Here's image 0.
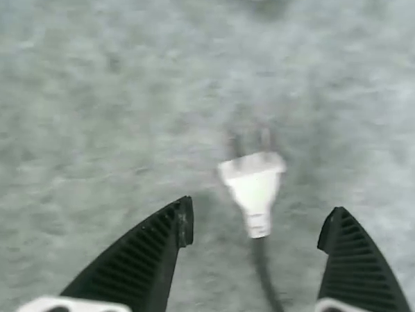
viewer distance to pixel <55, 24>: 0.107 m
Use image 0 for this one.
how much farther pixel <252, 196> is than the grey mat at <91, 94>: 0.021 m
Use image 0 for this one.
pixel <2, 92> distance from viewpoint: 0.117 m
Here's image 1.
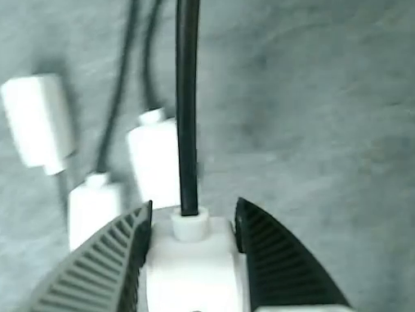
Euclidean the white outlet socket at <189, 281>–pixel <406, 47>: 0.181 m
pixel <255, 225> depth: 0.113 m
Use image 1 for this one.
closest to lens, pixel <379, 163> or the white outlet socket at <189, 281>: The white outlet socket at <189, 281>
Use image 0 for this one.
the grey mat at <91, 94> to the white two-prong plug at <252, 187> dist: 0.076 m
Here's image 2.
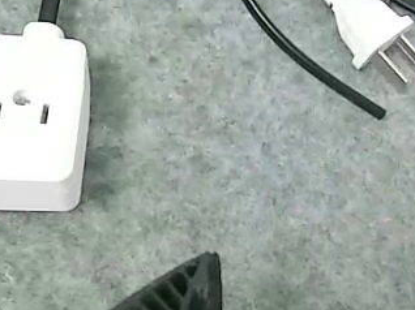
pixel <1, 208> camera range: 0.165 m
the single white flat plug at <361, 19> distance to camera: 0.197 m
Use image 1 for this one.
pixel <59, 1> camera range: 0.206 m
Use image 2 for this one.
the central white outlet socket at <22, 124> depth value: 0.160 m
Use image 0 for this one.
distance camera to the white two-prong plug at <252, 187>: 0.138 m
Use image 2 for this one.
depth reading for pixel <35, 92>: 0.165 m
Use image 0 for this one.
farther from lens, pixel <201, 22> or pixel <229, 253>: Pixel <229, 253>
